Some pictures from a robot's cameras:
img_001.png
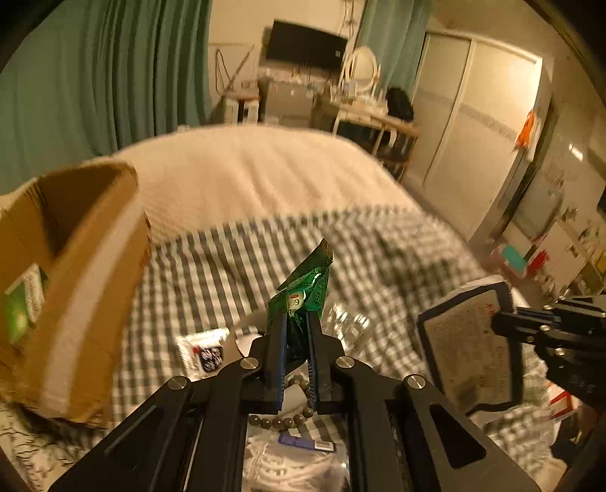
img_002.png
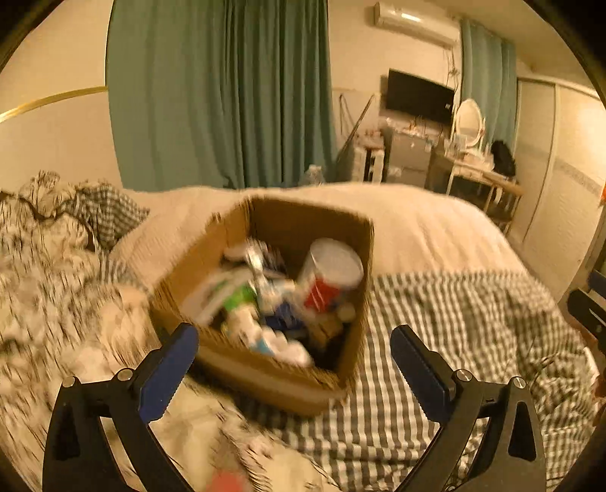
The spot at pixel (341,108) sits 166.0 centimetres from the camera.
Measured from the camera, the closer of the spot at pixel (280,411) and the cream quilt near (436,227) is the spot at pixel (280,411).
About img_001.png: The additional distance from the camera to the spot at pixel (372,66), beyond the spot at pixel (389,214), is 123.0 centimetres.
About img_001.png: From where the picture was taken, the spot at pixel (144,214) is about 24.4 centimetres away.
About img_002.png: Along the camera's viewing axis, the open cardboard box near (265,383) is 20.1 centimetres out.
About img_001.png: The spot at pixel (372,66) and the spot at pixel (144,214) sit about 242.2 centimetres from each other.
